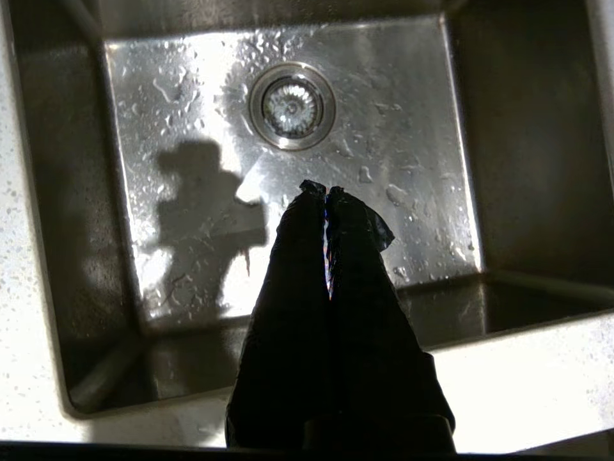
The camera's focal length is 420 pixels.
what depth is the drain near 291,105 at
1. 294 millimeters
2. 551 millimeters
=> 2. 551 millimeters
Less than 720 millimeters between the lens and the spot at 593,278?
1. No
2. Yes
=> 2. Yes
Does the spot at 577,318 or the spot at 177,130 sit farther from the camera?
1. the spot at 177,130
2. the spot at 577,318
=> 1. the spot at 177,130
The spot at 68,125 closer than the spot at 536,237?
1. Yes
2. No
=> 1. Yes
Distance of the spot at 188,243 from camera < 300 millimeters?
1. No
2. Yes
=> 1. No
Let me know the depth of the spot at 349,29.
1. 559 millimeters
2. 375 millimeters
=> 1. 559 millimeters
